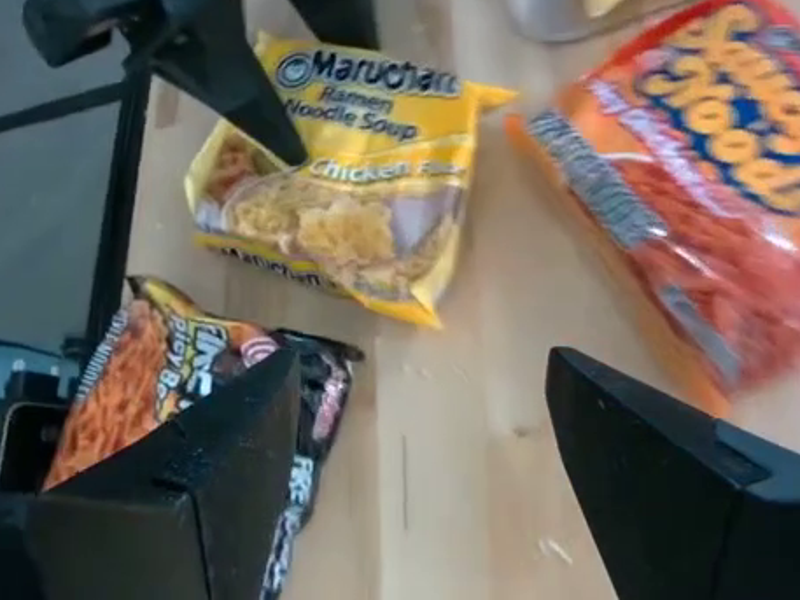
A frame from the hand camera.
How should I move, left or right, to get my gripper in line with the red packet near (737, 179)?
Right.
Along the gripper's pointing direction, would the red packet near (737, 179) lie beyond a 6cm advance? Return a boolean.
True
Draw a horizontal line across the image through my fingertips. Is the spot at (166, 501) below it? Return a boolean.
True.
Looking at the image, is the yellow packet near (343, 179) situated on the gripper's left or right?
Left.
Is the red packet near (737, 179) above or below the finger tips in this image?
Above.
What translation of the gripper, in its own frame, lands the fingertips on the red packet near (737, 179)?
10.7cm right; 2.2cm up; 9.3cm forward.
